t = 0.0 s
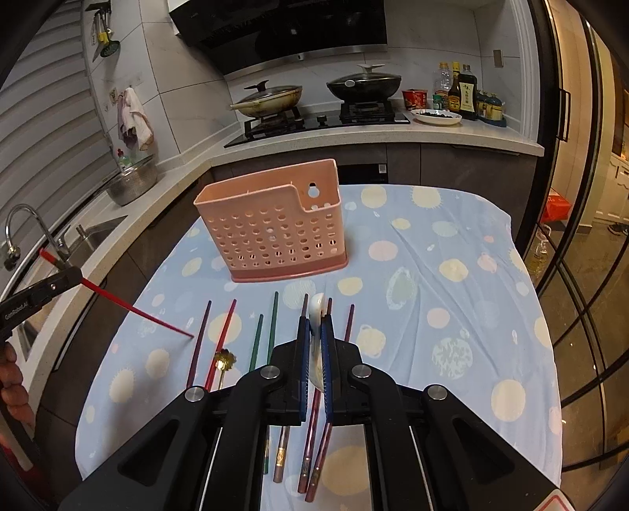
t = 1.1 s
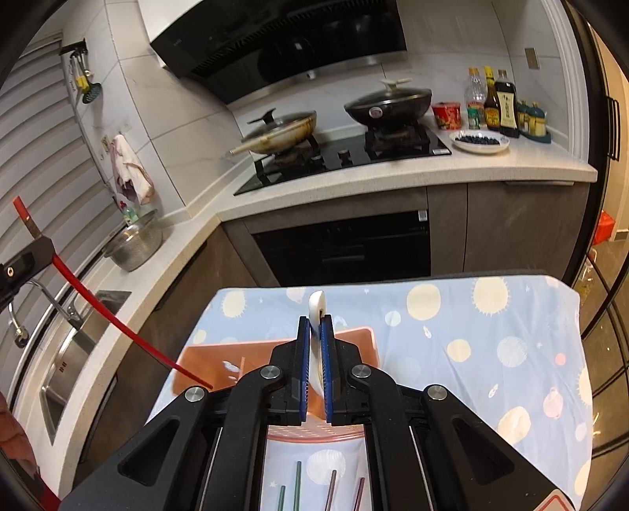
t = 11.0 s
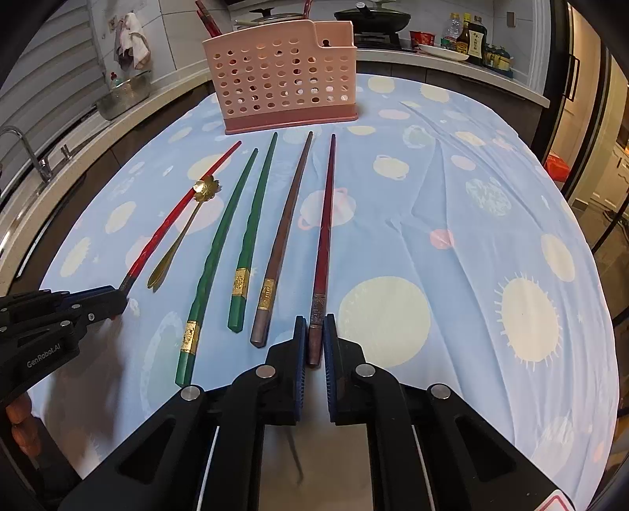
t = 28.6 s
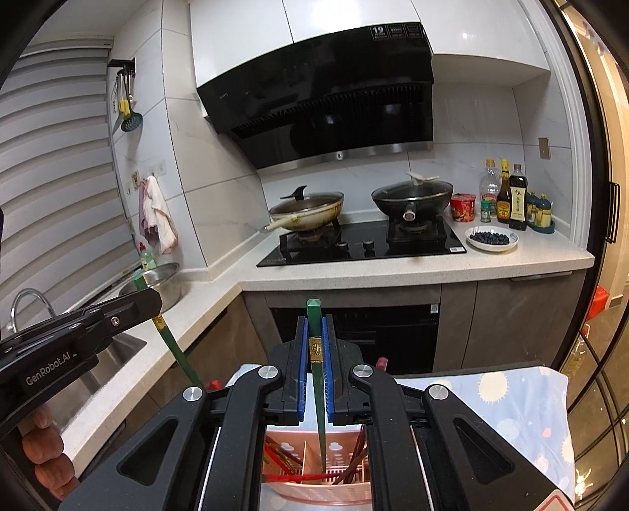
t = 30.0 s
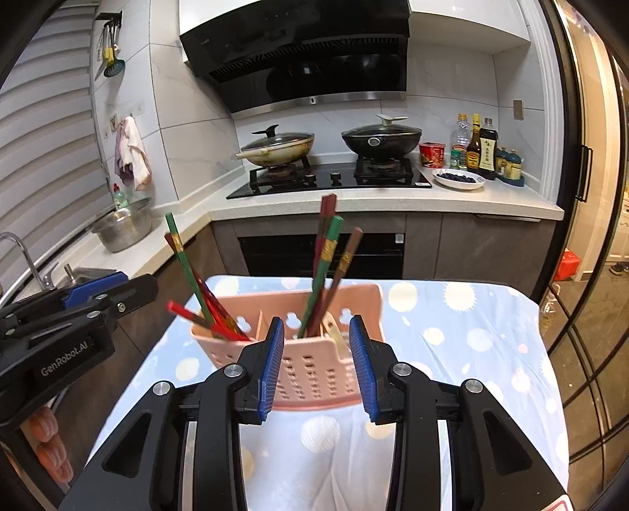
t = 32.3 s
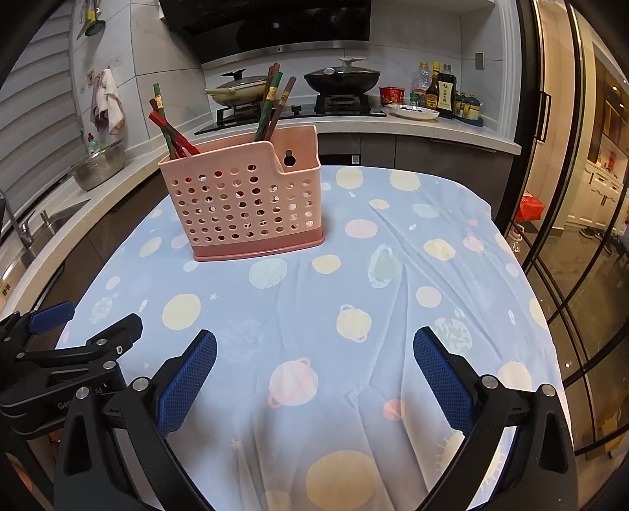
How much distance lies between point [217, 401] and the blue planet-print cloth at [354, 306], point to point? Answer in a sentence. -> Measured point to point, point [217, 401] and the blue planet-print cloth at [354, 306] are 16.2 cm apart.
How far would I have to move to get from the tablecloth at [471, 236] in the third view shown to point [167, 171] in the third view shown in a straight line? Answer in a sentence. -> The real-world distance between the tablecloth at [471, 236] in the third view shown and point [167, 171] in the third view shown is approximately 33.1 cm.
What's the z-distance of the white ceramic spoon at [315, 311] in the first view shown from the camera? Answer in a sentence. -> Relative to the camera, the white ceramic spoon at [315, 311] in the first view shown sits at a depth of 11.5 cm.
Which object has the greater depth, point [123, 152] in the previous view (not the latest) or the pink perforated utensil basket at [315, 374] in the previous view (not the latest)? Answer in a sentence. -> Between point [123, 152] in the previous view (not the latest) and the pink perforated utensil basket at [315, 374] in the previous view (not the latest), the more distant from the lens is point [123, 152] in the previous view (not the latest).
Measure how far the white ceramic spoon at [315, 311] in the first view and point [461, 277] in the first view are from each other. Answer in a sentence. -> Between the white ceramic spoon at [315, 311] in the first view and point [461, 277] in the first view, the distance is 27.9 cm.
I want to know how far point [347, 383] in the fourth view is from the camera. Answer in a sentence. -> The scene depth at point [347, 383] in the fourth view is 7.7 cm.
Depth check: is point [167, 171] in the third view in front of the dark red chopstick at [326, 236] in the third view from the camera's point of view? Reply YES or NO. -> NO
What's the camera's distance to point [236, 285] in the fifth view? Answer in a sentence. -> The range from the camera to point [236, 285] in the fifth view is 47.6 cm.
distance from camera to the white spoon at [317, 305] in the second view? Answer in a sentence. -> In camera coordinates, the white spoon at [317, 305] in the second view has a depth of 11.5 cm.
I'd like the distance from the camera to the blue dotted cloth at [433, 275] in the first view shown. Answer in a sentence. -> The camera sees the blue dotted cloth at [433, 275] in the first view shown at a depth of 31.5 cm.
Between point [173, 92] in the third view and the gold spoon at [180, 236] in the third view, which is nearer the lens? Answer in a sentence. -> The gold spoon at [180, 236] in the third view and point [173, 92] in the third view differ in depth, and the closer of them is the gold spoon at [180, 236] in the third view.
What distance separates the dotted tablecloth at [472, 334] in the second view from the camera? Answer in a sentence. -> The distance from the camera to the dotted tablecloth at [472, 334] in the second view is 27.2 cm.
